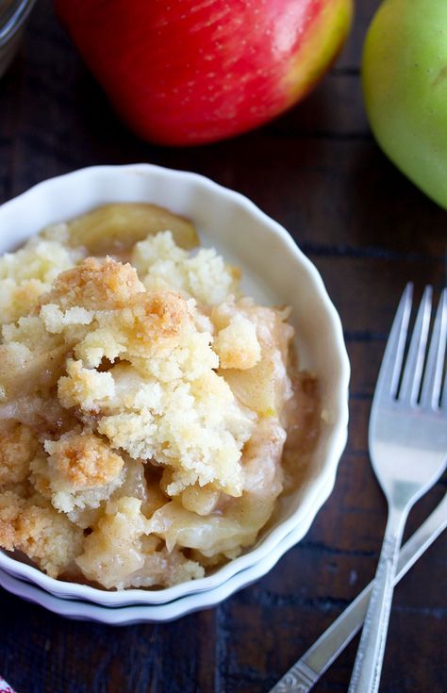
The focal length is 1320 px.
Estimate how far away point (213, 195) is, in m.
0.358
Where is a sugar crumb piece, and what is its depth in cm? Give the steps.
Location: (238, 344)
Opposite edges: (237, 368), (238, 313)
Size in pixels = sqrt((238 - 237)^2 + (368 - 313)^2) = 55 px
Actual size ≈ 1.3 cm
Distance from the camera = focal length * actual size / size in pixels = 1320 * 1.3 / 55 = 31.2 cm
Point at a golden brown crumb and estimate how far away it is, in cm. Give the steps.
Location: (95, 285)
Opposite edges: (41, 297), (139, 279)
Size in pixels = sqrt((139 - 41)^2 + (297 - 279)^2) = 100 px
Actual size ≈ 2.3 cm
Distance from the camera = focal length * actual size / size in pixels = 1320 * 2.3 / 100 = 30.4 cm
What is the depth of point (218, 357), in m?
0.311
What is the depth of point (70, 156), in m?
0.395
